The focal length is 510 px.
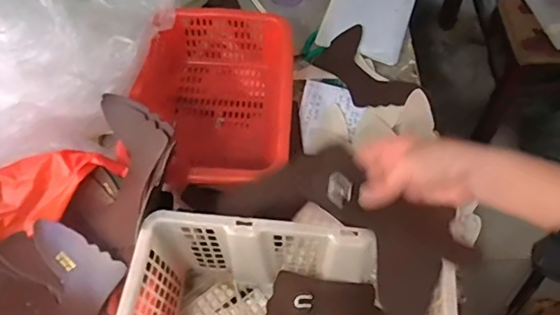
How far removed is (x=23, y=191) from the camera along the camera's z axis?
26.34 inches

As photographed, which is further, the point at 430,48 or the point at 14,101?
the point at 430,48

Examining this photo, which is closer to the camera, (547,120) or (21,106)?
(21,106)

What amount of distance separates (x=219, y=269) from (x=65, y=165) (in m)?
0.244

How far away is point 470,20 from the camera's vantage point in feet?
5.635

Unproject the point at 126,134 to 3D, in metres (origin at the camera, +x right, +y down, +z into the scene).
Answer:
(-0.207, -0.033, 0.704)

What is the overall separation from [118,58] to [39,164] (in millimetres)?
180

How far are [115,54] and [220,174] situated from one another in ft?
0.758

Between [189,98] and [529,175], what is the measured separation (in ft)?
1.917

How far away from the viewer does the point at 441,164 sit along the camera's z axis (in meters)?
0.454

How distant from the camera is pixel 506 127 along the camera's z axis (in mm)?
1535

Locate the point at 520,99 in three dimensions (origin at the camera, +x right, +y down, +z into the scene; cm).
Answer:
(69.2, -16.8, 143.6)

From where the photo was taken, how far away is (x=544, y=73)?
133.3cm

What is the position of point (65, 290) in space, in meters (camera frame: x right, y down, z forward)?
(-0.263, 0.163, 0.654)

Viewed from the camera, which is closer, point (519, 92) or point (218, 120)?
point (218, 120)

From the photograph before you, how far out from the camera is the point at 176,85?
0.894 meters

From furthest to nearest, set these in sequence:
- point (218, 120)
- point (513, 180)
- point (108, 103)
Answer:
point (218, 120)
point (108, 103)
point (513, 180)

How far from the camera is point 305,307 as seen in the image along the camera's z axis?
24.60 inches

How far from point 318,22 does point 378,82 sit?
0.622 feet

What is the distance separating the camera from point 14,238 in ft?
2.192

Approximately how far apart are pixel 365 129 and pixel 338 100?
6.4 centimetres

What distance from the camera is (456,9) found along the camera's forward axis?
172.1 centimetres

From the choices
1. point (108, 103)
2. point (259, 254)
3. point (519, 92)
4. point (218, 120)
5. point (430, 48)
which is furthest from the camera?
point (430, 48)
